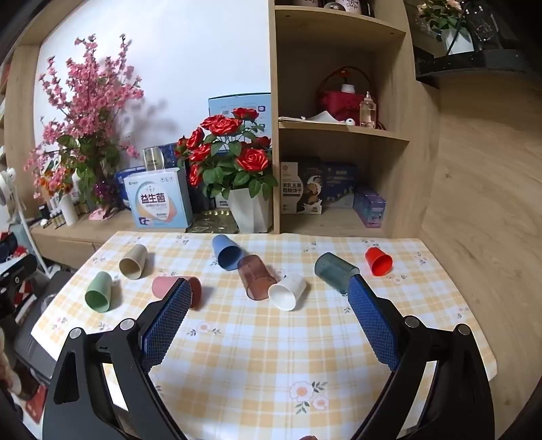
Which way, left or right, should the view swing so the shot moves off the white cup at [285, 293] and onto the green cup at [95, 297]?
left
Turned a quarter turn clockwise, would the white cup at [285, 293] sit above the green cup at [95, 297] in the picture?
no
